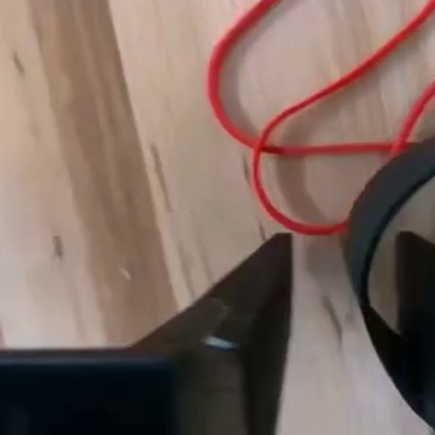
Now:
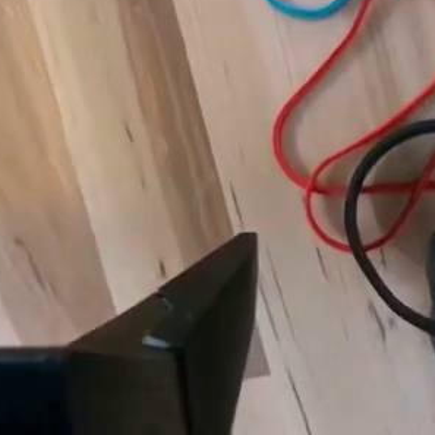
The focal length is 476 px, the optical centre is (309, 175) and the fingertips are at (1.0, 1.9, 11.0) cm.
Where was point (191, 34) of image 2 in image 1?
out of view
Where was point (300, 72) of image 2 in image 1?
out of view
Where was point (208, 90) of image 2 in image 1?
[127, 14]
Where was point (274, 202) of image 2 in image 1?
[208, 164]
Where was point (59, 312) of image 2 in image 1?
out of view
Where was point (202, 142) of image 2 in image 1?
[117, 85]
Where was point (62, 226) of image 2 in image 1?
out of view
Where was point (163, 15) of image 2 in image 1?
out of view
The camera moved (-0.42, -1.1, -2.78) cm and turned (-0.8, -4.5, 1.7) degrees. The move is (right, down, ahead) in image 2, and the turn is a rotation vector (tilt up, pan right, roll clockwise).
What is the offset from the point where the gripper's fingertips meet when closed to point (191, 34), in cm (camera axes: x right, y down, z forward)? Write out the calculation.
Same point in image 1: out of view, so can't triangulate
Depth by eye ≈ 12.9 cm
Right of the camera = (x - centre x) × depth / focal length = (191 - 309) × 12.9 / 476 = -3.2 cm
Down from the camera = (y - centre y) × depth / focal length = (34 - 175) × 12.9 / 476 = -3.8 cm
From the fingertips = (right, down, depth) - fingertips = (-3.2, -3.8, 12.9) - (1.0, 1.9, 11.0) = (-4.2, -5.7, 1.9) cm
If I closed now, would that point be between the fingertips? no
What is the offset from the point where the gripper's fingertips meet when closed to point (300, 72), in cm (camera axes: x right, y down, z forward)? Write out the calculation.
Same point in image 1: out of view, so can't triangulate
Depth by eye ≈ 12.8 cm
Right of the camera = (x - centre x) × depth / focal length = (300 - 309) × 12.8 / 476 = -0.2 cm
Down from the camera = (y - centre y) × depth / focal length = (72 - 175) × 12.8 / 476 = -2.8 cm
From the fingertips = (right, down, depth) - fingertips = (-0.2, -2.8, 12.8) - (1.0, 1.9, 11.0) = (-1.2, -4.7, 1.8) cm
If I closed now, would that point be between the fingertips? no
